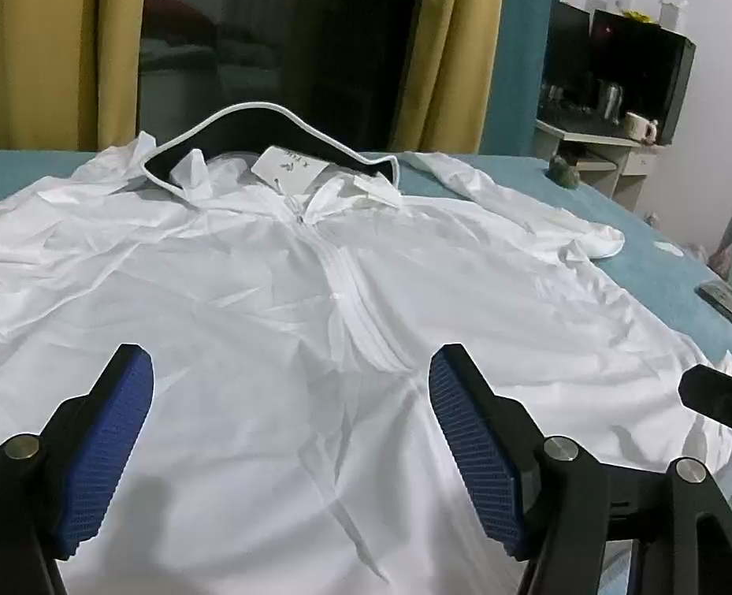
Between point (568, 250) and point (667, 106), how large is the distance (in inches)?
56.33

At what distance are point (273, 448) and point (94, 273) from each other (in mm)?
196

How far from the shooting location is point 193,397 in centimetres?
26.0

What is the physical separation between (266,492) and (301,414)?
57 millimetres

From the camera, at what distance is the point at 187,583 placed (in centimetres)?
17.0

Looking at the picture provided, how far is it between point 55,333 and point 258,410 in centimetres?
13.8

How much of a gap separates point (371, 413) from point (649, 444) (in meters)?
0.194

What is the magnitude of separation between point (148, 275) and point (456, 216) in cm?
33.4

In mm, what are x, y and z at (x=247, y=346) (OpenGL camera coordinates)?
(-75, -32, -304)

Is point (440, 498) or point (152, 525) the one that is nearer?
point (152, 525)

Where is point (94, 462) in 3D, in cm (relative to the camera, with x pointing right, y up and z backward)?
(-4.6, -3.1, -7.3)

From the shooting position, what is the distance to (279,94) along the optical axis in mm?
1237

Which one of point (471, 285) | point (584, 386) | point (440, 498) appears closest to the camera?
point (440, 498)

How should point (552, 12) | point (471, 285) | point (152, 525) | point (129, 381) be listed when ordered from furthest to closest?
1. point (552, 12)
2. point (471, 285)
3. point (152, 525)
4. point (129, 381)

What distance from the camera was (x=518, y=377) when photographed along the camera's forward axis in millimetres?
328

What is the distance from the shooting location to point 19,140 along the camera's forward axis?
1.609 ft

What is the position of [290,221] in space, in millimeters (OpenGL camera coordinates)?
(-73, 73, -462)

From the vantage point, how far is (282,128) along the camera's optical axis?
483 millimetres

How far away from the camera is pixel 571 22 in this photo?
1.436 metres

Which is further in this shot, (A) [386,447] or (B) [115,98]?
(B) [115,98]

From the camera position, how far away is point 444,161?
2.124 ft

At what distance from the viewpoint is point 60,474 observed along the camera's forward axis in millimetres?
64

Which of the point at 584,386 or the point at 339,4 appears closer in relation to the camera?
the point at 584,386
